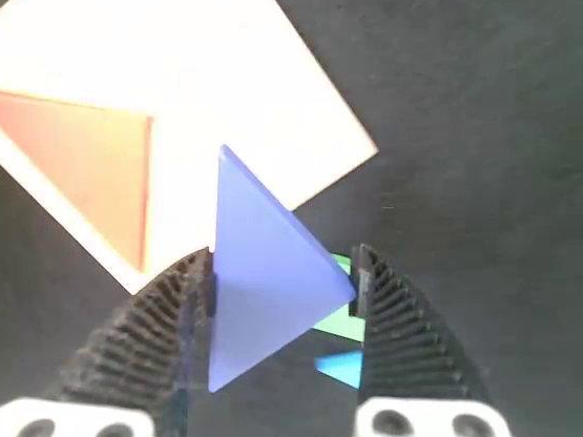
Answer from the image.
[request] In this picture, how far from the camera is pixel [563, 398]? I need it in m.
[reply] Depth: 0.260 m.
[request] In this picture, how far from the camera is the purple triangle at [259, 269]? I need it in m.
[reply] Depth: 0.121 m.
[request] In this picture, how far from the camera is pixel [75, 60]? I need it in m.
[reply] Depth: 0.173 m.
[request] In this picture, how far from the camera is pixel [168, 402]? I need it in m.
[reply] Depth: 0.082 m.
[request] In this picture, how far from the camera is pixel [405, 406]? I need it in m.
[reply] Depth: 0.079 m.
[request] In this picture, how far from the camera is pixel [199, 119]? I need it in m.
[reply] Depth: 0.185 m.
